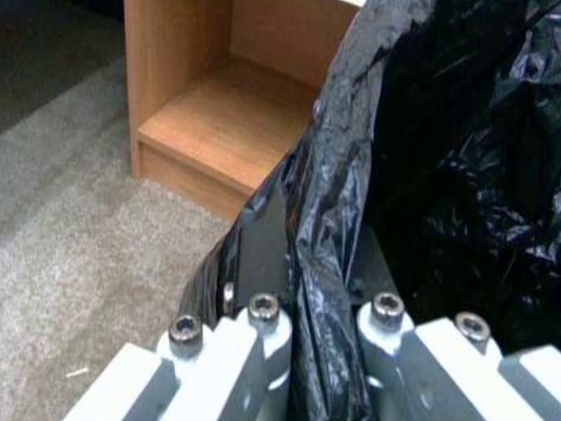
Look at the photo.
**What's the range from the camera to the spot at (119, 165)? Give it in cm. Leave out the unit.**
60.7

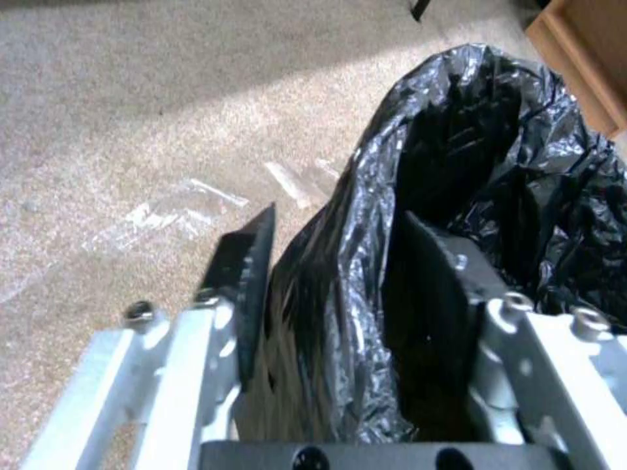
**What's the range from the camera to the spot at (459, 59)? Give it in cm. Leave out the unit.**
15.8

